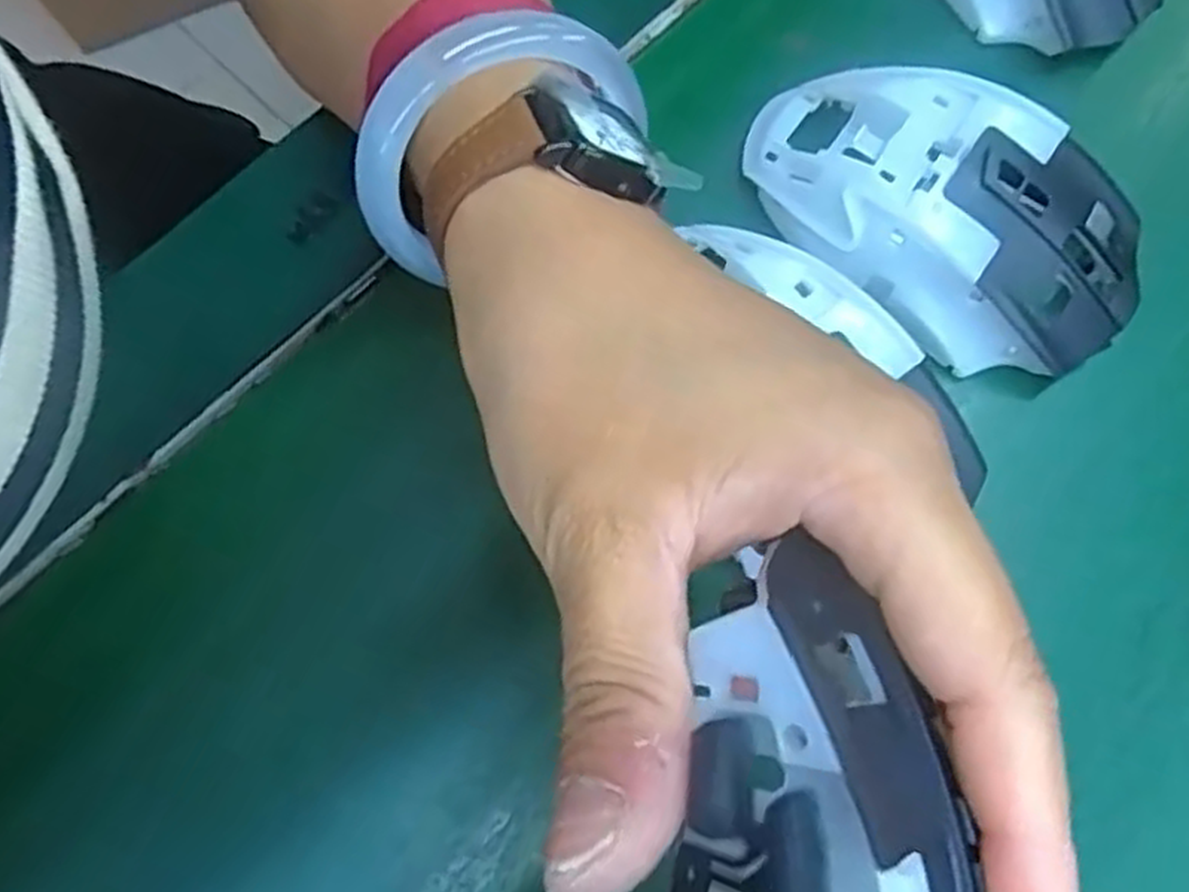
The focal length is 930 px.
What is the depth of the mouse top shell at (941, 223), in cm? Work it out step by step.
Endpoints: (795, 86), (1110, 344)
Physical span ≈ 11.5 cm
Span in pixels = √((1110 - 795)² + (344 - 86)²) = 407 px
Depth = focal length × physical span / span in pixels = 930 × 11.5 / 407 = 26.3 cm
